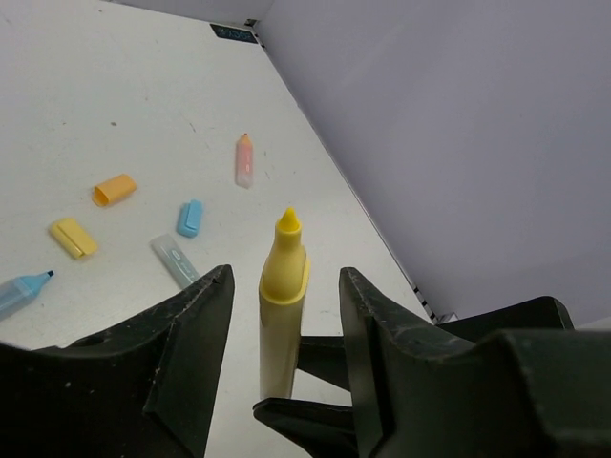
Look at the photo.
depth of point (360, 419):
4 in
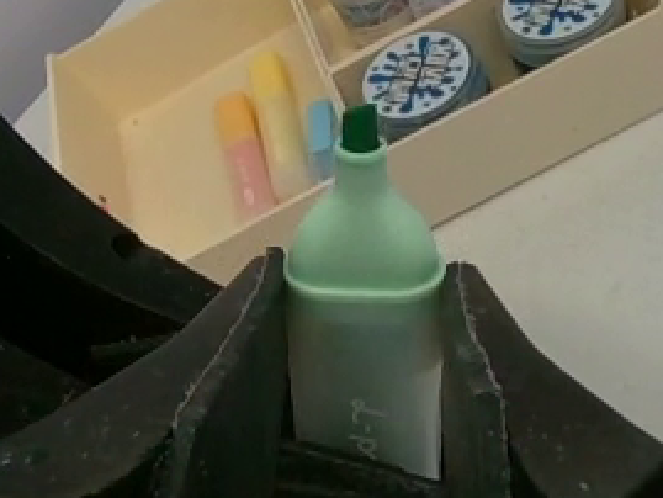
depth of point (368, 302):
5 in
